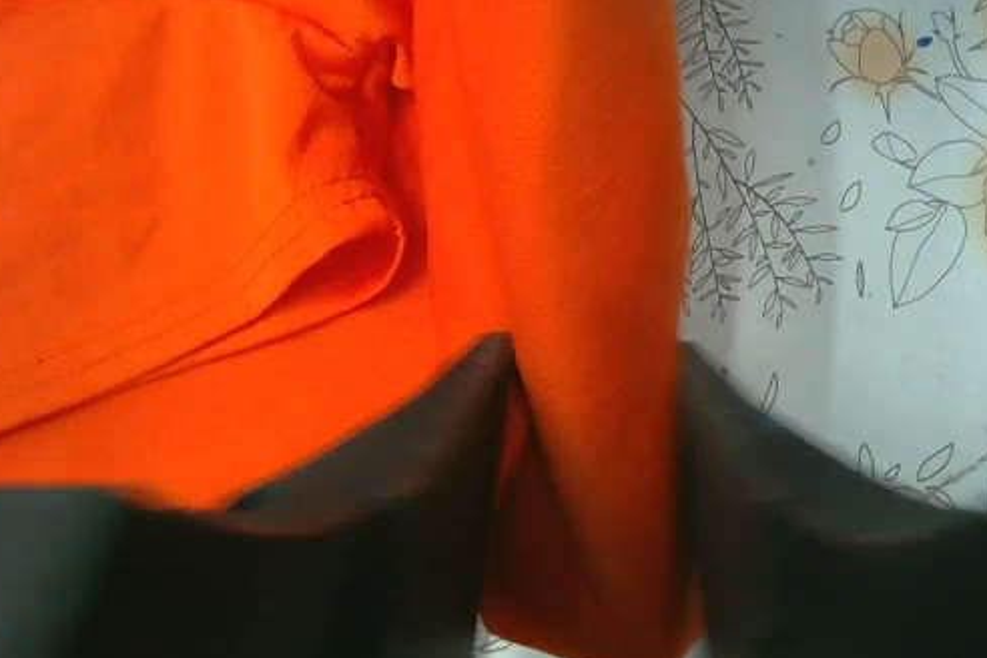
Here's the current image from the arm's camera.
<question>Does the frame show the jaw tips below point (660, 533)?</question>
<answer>No</answer>
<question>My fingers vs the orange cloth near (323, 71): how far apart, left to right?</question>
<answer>Left by 2.5 inches</answer>
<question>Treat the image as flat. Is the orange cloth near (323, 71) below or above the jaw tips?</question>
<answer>Above</answer>
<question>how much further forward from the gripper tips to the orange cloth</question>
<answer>2.8 inches</answer>
